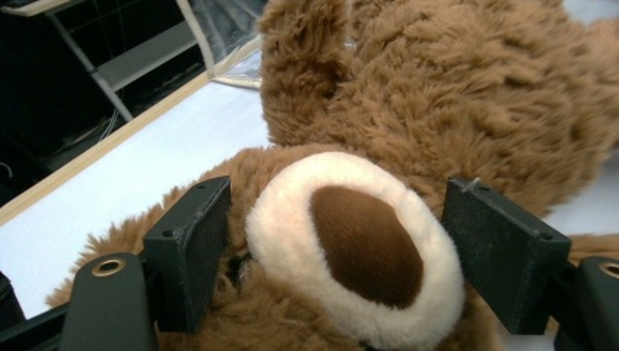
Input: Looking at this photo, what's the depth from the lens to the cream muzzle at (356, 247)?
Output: roughly 8 centimetres
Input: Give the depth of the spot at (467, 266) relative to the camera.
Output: roughly 8 centimetres
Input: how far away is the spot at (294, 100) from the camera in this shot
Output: roughly 16 centimetres
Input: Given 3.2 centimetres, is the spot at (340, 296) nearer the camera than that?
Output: no
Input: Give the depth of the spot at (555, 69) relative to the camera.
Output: roughly 12 centimetres
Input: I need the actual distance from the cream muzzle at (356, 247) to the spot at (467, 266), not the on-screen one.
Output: roughly 3 centimetres
